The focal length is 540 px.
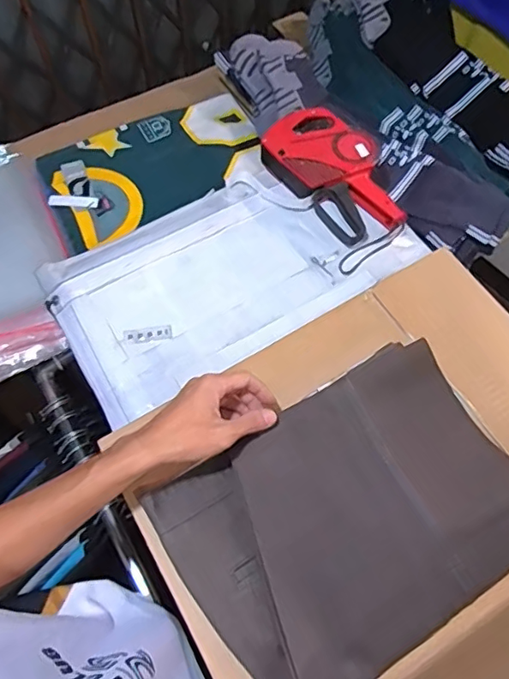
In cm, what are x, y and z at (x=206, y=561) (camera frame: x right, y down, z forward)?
(-4.8, 22.5, 55.2)

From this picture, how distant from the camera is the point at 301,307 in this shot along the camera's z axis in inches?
27.64

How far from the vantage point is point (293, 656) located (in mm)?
502

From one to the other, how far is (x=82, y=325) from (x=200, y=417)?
0.787 ft

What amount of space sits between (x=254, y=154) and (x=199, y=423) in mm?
481

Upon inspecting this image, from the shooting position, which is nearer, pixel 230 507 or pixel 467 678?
pixel 467 678

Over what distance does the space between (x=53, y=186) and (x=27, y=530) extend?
1.927 ft

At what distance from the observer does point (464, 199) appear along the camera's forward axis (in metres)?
0.82

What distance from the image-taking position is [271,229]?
757mm

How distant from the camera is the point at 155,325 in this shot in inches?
27.16

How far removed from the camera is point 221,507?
0.57m

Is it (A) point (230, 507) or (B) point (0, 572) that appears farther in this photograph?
(A) point (230, 507)

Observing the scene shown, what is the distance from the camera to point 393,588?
1.680ft

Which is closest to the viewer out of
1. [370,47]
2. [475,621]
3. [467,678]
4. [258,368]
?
[467,678]

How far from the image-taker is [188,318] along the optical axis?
0.69 m

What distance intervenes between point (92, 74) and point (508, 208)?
1.53m

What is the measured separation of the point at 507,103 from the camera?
0.93 meters

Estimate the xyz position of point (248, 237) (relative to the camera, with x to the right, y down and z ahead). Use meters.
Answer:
(-0.009, -0.142, 0.753)

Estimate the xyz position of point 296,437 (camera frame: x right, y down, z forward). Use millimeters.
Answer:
(44, 103, 571)

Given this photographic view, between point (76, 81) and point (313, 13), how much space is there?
3.504 feet

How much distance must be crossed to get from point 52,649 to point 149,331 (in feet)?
1.23

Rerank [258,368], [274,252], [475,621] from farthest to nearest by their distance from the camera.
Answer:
[274,252] → [258,368] → [475,621]

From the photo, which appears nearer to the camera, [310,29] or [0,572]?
[0,572]
